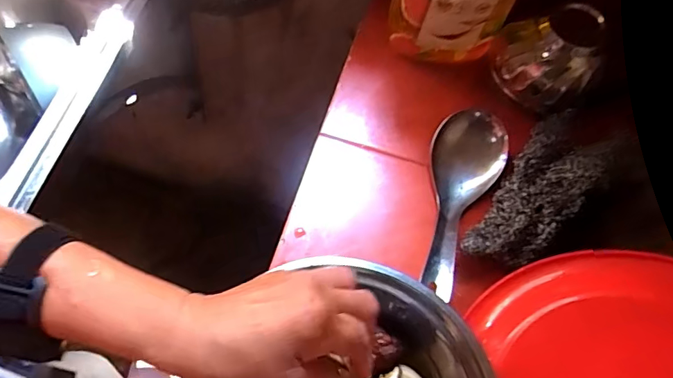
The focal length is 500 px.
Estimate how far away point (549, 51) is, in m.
0.453
